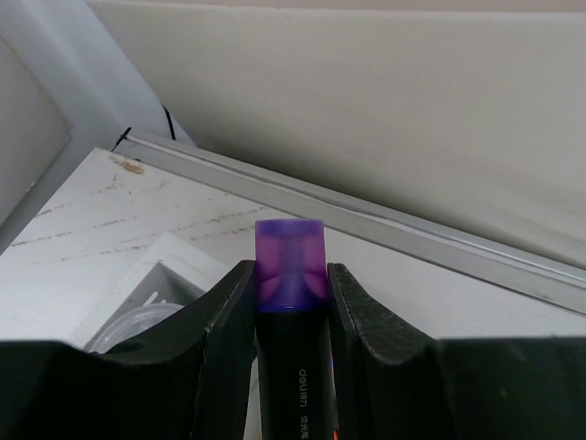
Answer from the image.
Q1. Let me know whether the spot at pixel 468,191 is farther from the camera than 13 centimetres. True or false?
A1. True.

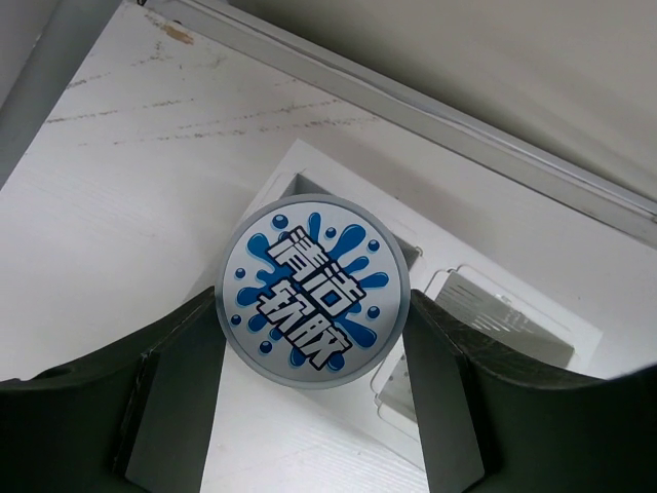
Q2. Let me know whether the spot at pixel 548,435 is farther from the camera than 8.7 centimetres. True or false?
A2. False.

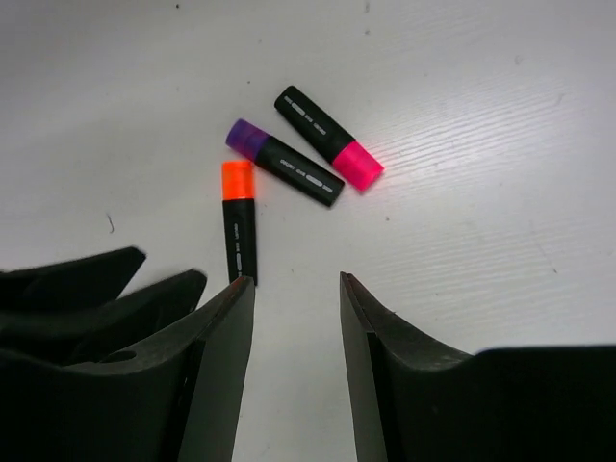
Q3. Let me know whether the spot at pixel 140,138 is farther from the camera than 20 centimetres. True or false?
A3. True.

